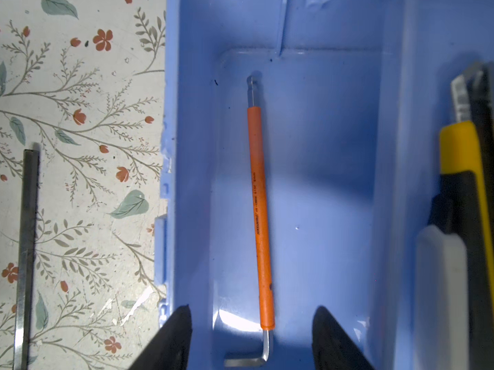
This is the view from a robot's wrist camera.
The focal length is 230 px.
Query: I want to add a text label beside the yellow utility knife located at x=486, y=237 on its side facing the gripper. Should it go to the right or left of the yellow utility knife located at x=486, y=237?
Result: Left
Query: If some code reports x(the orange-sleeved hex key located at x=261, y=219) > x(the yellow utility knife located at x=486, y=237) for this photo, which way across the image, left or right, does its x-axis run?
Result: Left
